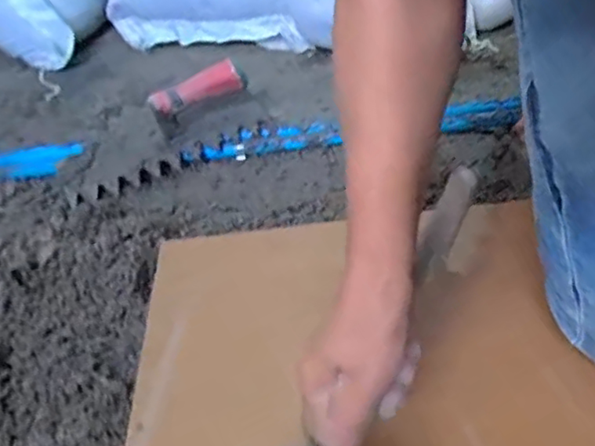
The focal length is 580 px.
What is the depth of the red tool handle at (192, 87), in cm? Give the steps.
Opposite edges: (151, 108), (239, 71)
True span ≈ 12.1 cm
Apparent span = sqrt((239 - 151)^2 + (108 - 71)^2) = 95 px
Depth = focal length * true span / apparent span = 580 * 12.1 / 95 = 73.9 cm
